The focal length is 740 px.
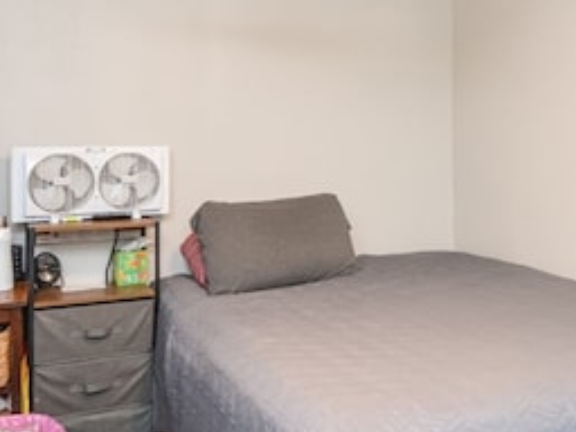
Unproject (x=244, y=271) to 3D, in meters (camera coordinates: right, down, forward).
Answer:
(-0.17, 0.22, 3.25)

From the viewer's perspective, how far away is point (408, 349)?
88.3 inches

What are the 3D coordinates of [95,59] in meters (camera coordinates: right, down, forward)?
(-0.86, -0.73, 3.56)

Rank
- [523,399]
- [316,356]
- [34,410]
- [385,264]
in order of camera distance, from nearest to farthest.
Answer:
[523,399]
[316,356]
[34,410]
[385,264]

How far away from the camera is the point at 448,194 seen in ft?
13.9

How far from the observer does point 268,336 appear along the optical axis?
251 centimetres

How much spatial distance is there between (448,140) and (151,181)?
68.3 inches

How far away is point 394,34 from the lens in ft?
13.3

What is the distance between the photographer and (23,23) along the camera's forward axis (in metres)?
3.46

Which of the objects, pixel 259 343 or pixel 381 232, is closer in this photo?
pixel 259 343

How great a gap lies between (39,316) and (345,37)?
6.53 feet

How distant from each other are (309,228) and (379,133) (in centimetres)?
86

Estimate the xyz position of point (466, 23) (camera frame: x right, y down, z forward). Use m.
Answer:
(1.01, -1.09, 4.01)

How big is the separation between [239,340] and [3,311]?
1.05 m

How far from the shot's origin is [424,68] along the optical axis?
4127 mm

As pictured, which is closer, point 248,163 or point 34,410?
point 34,410

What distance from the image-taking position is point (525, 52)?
351cm

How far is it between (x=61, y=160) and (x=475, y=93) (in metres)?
2.10

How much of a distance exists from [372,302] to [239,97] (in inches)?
54.3

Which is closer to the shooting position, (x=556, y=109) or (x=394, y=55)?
(x=556, y=109)

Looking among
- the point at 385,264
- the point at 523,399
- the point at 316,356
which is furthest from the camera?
the point at 385,264

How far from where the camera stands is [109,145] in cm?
361

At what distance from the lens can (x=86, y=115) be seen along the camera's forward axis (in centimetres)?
357
